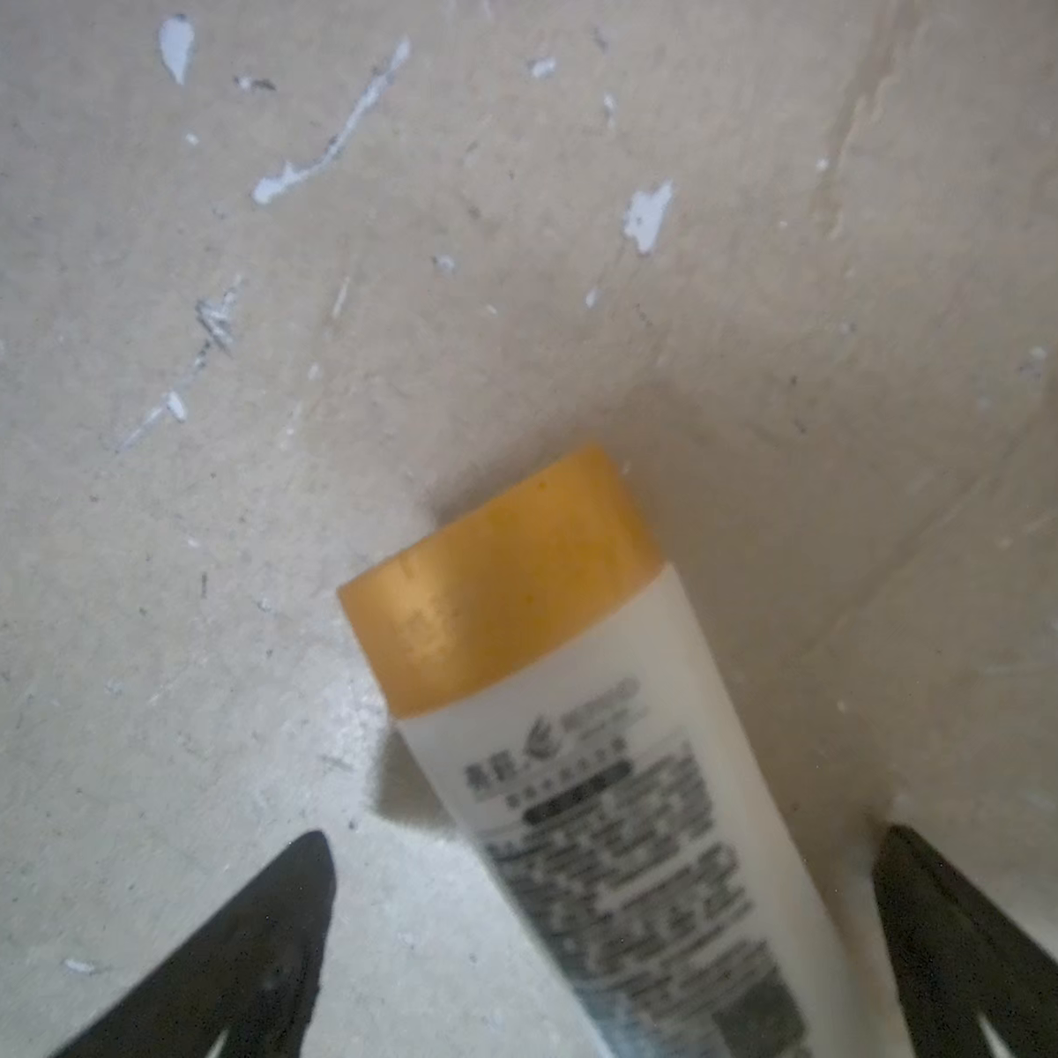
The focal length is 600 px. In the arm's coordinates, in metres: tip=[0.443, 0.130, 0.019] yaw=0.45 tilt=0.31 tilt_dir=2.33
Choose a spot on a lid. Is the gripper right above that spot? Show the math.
Lid: at (477, 600)
Spot straight below the gripper: (603, 866)
Gap right in the picture ~ -0.014 m
Gap up in the picture ~ 0.045 m
Picture right, in the arm's axes = (cos(yaw), sin(yaw)) = (cos(0.45), sin(0.45)) = (0.900, 0.435)
Picture up, in the arm's axes = (-sin(yaw), cos(yaw)) = (-0.435, 0.900)
Move = gap right * picture right + gap up * picture up = -0.014 * (0.900, 0.435) + 0.045 * (-0.435, 0.900) = (-0.032, 0.034) m
New position = tip + move = (0.443, 0.130) + (-0.032, 0.034) = (0.411, 0.164) m
Distance to move = sqrt((-0.032)**2 + 0.034**2) = 0.047 m
Lined up (within 0.02 m)? 0.047 >= 0.02, so no
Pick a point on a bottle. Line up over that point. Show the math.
Bottle: at (530, 637)
Spot straight below the gripper: (603, 866)
Gap right in the picture ~ -0.007 m
Gap up in the picture ~ 0.041 m
Picture right, in the arm's axes = (cos(yaw), sin(yaw)) = (cos(0.45), sin(0.45)) = (0.900, 0.435)
Picture up, in the arm's axes = (-sin(yaw), cos(yaw)) = (-0.435, 0.900)
Move = gap right * picture right + gap up * picture up = -0.007 * (0.900, 0.435) + 0.041 * (-0.435, 0.900) = (-0.024, 0.034) m
New position = tip + move = (0.443, 0.130) + (-0.024, 0.034) = (0.419, 0.164) m
Distance to move = sqrt((-0.024)**2 + 0.034**2) = 0.042 m
Lined up already (within 0.02 m)? 0.042 >= 0.02, so no
